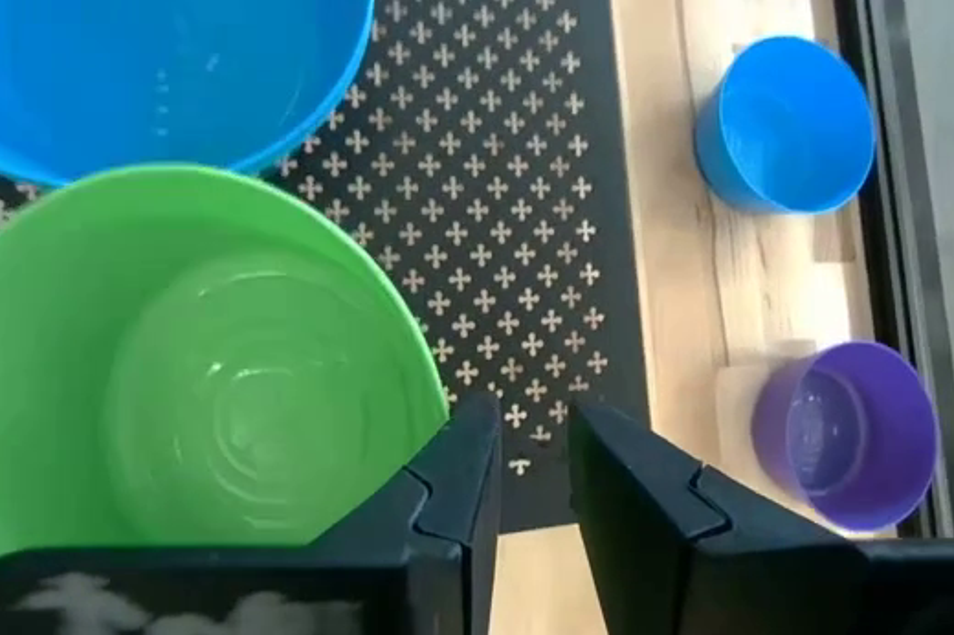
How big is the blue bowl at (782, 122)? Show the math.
Actual size: about 11.9 cm
Opposite edges: (698, 124), (872, 124)
Size in the image = 872 - 698 = 174 px
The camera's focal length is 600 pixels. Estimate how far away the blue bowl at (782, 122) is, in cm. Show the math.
Depth = focal length * actual size / size in the image = 600 * 11.9 / 174 = 41.0 cm
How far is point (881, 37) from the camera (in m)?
0.449
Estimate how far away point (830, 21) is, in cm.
45.7
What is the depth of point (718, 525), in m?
0.061
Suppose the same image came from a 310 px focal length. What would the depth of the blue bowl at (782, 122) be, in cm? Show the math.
Depth = focal length * actual size / size in the image = 310 * 11.9 / 174 = 21.2 cm
